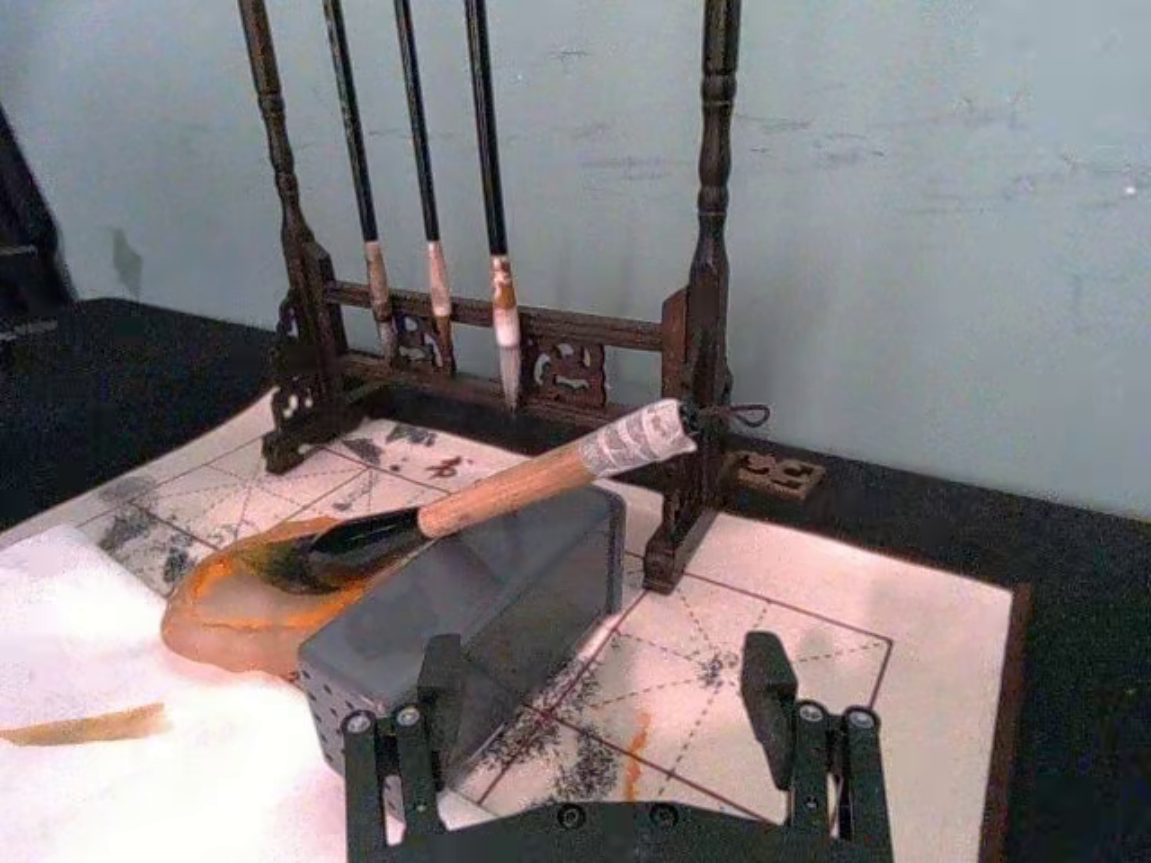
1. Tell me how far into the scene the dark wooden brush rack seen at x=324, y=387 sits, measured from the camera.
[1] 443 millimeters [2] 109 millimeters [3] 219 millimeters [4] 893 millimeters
1
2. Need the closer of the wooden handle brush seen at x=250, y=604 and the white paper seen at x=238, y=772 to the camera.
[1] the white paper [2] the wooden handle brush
1
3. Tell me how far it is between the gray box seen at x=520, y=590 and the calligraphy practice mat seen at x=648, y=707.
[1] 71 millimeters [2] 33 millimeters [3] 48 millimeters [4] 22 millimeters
1
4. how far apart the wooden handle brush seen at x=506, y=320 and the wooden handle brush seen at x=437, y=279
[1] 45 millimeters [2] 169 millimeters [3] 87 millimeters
1
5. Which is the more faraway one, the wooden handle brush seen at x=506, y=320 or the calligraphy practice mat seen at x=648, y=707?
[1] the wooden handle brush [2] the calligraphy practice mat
1
